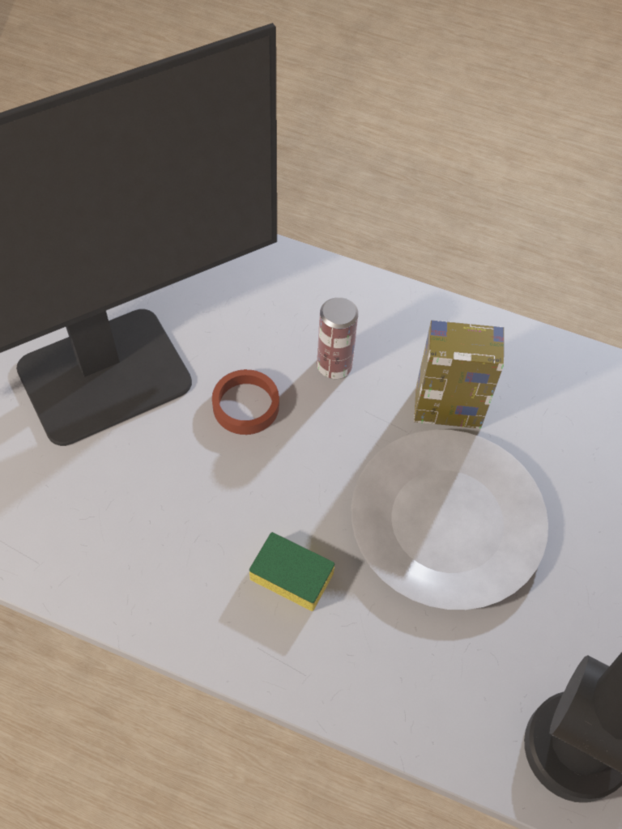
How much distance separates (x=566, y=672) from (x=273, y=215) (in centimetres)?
70.5

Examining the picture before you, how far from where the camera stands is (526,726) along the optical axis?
1135 millimetres

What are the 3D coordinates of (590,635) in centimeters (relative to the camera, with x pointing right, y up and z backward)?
(35.5, -28.2, -120.2)

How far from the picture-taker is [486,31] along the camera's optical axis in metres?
3.177

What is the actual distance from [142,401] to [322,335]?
0.275 m

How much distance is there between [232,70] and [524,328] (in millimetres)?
628

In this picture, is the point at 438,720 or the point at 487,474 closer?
the point at 438,720

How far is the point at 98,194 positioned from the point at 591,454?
755 millimetres

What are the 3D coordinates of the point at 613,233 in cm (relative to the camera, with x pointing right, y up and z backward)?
(87.3, 52.3, -272.9)

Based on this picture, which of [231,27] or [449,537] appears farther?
[231,27]

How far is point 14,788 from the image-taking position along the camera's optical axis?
1916mm

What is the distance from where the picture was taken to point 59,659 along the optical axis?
2.054 meters

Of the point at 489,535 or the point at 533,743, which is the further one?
the point at 489,535

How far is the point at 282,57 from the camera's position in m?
3.082

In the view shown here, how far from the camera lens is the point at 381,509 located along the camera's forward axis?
1.276 m

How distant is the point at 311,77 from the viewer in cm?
303.8

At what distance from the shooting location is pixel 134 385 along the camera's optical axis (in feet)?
4.477
